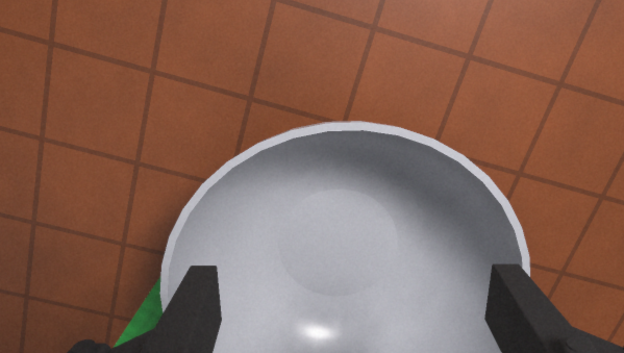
(1) How far away does point <332, 322> sit from the point where this was shot, in centimeters? Leave out the unit.
Solution: 27.7
(2) What depth would a depth sensor at the camera report for the bowl at <347, 278>, in centimeters? Leave out the unit.
Solution: 27.3
(3) Quick one: depth of point <188, 54>, in centimeters? Leave out the unit.
Solution: 23.9
